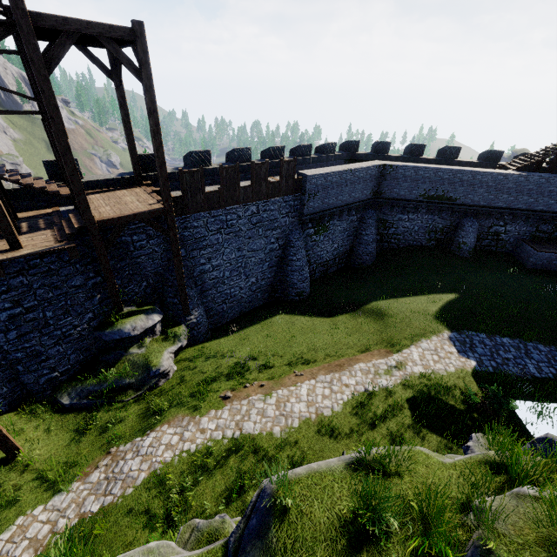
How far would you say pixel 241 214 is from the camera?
15977 mm

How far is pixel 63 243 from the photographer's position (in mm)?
10312

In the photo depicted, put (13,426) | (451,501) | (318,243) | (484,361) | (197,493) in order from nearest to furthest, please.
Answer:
(451,501) → (197,493) → (13,426) → (484,361) → (318,243)

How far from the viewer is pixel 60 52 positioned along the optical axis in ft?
26.3

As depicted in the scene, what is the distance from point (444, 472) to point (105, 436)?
11507mm

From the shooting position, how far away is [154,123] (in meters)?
10.2

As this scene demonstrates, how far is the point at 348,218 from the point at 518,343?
13.5 m

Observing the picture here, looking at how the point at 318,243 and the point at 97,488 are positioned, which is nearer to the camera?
the point at 97,488

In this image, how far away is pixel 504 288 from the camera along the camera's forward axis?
1980 centimetres

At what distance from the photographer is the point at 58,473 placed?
375 inches

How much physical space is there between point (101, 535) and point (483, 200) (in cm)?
2900

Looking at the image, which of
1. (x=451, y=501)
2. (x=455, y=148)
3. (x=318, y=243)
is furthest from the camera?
(x=455, y=148)

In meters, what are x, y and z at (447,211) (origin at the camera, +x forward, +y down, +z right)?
(23.44, -5.60, 14.25)

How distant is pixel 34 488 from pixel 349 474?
10358mm

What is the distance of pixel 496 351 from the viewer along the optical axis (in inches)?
571

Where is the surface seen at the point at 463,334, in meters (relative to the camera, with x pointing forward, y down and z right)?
(15.46, 3.12, 10.27)

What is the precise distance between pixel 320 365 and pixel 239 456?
19.6ft

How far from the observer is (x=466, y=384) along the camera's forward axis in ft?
40.5

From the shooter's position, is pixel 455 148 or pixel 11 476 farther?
pixel 455 148

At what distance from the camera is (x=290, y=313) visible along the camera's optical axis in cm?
1948

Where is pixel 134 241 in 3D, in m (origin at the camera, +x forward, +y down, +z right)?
(12.89, -1.71, -6.67)

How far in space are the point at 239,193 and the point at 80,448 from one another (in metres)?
13.1

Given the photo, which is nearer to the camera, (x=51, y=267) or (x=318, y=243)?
(x=51, y=267)
